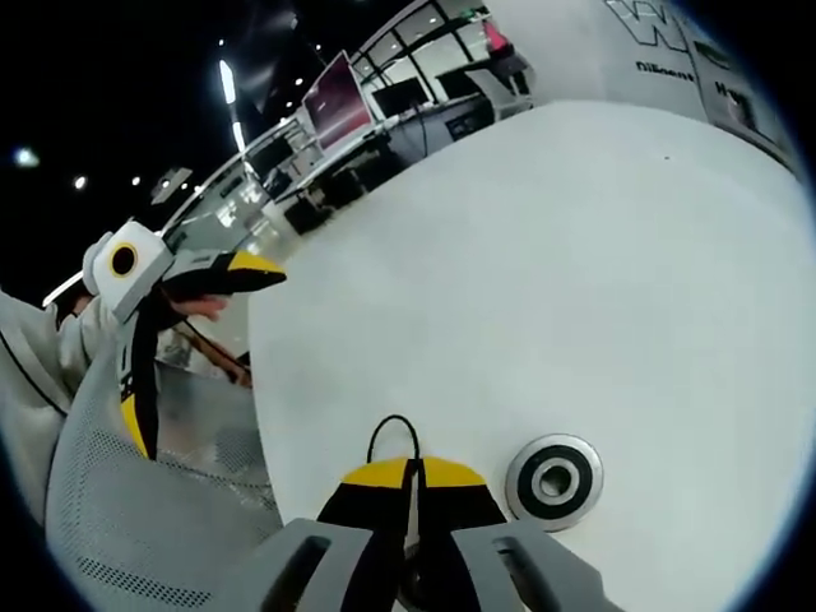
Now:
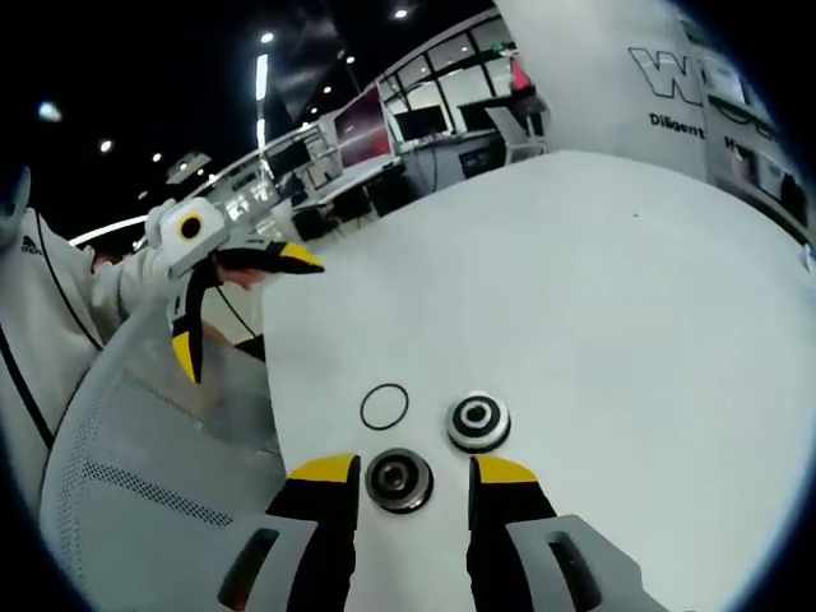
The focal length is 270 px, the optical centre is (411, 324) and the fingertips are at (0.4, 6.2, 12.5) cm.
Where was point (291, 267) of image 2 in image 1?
[244, 283]
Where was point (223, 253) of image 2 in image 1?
[169, 282]
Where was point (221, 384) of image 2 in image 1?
[194, 433]
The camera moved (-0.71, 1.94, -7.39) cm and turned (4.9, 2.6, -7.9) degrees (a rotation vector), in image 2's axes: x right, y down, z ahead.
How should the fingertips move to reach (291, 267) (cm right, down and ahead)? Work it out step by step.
Same point in image 1: (244, 283)
Lens distortion: too large to triangulate
Depth by eye ~ 24.1 cm
Right of the camera ~ -11.7 cm
Down from the camera ~ -5.6 cm
From the fingertips = (right, down, depth) - fingertips = (-11.7, -5.6, 24.1) - (0.4, 6.2, 12.5) = (-12.1, -11.8, 11.6) cm
Would closing now pinch that exact spot? no
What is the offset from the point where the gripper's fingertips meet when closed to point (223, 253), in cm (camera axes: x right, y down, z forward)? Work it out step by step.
Same point in image 1: (169, 282)
Lens distortion: too large to triangulate
Depth by eye ~ 22.8 cm
Right of the camera ~ -19.9 cm
Down from the camera ~ -7.5 cm
From the fingertips = (right, down, depth) - fingertips = (-19.9, -7.5, 22.8) - (0.4, 6.2, 12.5) = (-20.3, -13.7, 10.3) cm
Would closing now pinch that exact spot? no
